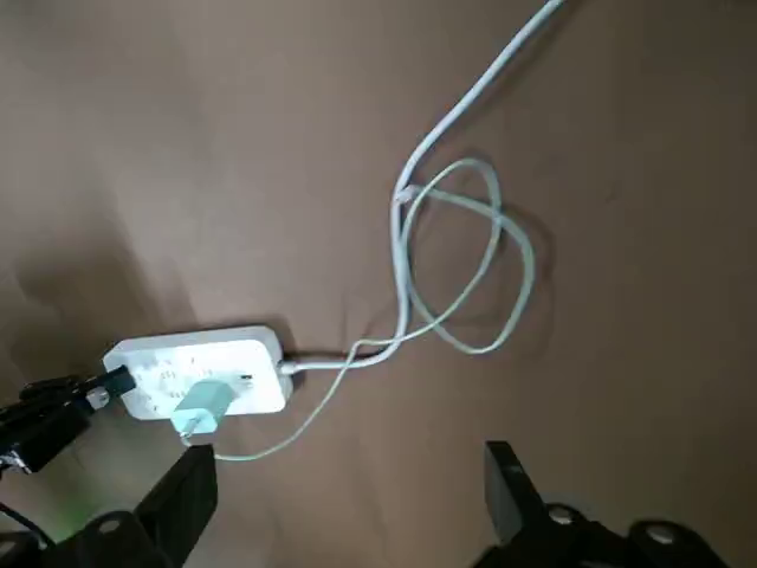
How far are the gripper fingertips from the phone charger near <204, 405>?

approx. 31.6 cm

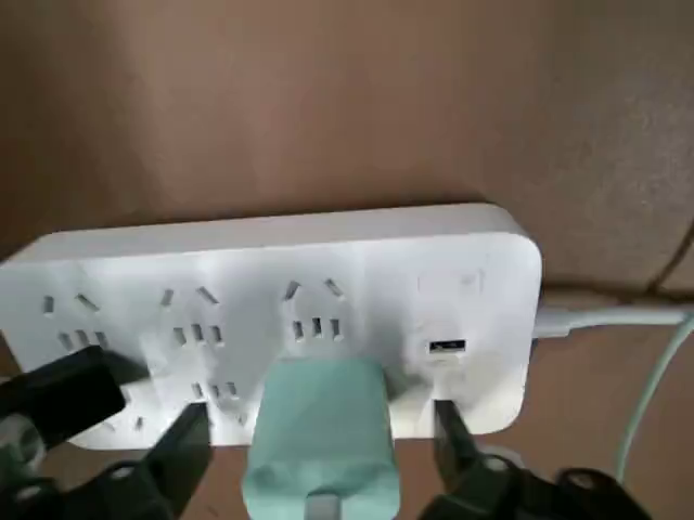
How far are the gripper fingertips from the boxy teal phone charger?

approx. 3.9 cm

